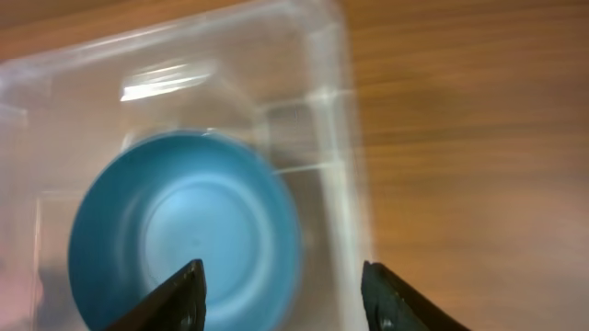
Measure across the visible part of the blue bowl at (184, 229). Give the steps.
True span ~ 20.4 cm
Edge pixels: (71, 231), (299, 231)
Span in the image = 299 - 71 = 228 px
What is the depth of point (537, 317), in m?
0.25
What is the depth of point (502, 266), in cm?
26.0
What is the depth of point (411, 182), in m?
0.29
